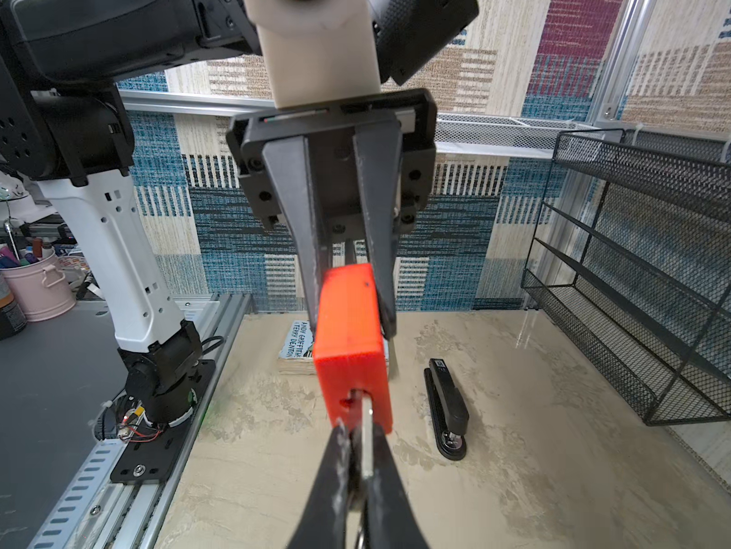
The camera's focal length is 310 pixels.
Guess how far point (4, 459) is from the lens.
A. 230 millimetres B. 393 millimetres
B
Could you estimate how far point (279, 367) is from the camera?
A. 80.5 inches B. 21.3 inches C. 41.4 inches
B
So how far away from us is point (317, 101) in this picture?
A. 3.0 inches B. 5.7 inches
B
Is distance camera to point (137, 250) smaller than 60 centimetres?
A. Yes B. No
A
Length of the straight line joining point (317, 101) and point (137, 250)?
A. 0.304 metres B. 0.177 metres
A
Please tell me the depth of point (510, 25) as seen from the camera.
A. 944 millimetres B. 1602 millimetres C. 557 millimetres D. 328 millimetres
C
